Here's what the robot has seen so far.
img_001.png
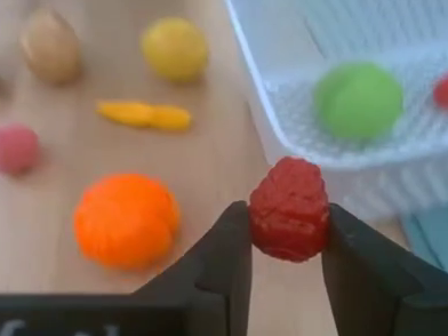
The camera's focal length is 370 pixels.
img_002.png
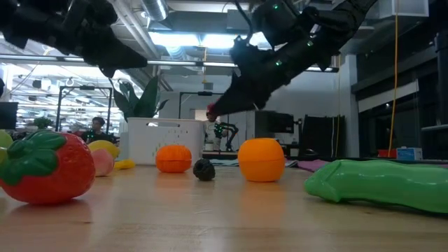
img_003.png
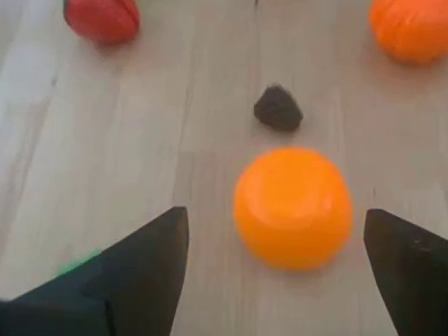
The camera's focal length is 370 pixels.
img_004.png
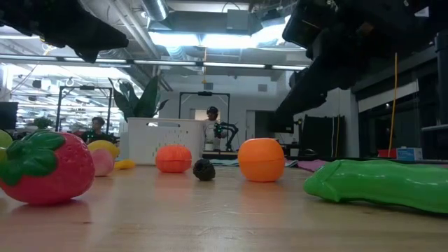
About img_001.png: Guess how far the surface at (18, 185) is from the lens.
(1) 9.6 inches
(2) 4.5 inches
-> 1
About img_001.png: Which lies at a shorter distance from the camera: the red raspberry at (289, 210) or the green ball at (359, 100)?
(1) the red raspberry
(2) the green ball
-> 1
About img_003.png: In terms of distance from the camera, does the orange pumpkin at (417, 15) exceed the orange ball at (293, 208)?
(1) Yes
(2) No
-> 1
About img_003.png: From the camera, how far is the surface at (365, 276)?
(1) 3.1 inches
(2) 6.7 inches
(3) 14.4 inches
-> 2
